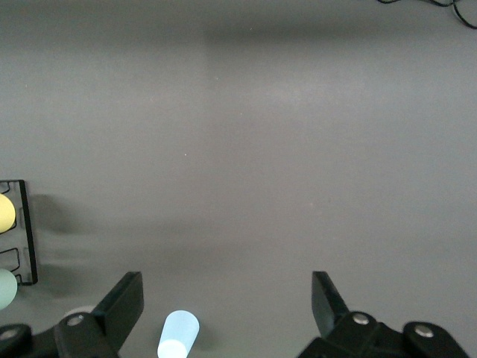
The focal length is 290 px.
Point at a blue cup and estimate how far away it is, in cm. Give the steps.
Pixel: (179, 335)
Edge pixels: (161, 331), (194, 340)
Span in pixels = √((194 − 161)² + (340 − 331)²) = 34 px
True span ≈ 7.0 cm
Distance from the camera = focal length × true span / span in pixels = 290 × 7.0 / 34 = 59.7 cm
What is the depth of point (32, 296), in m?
0.63
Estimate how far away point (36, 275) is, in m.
0.62
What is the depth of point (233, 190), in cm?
58.3
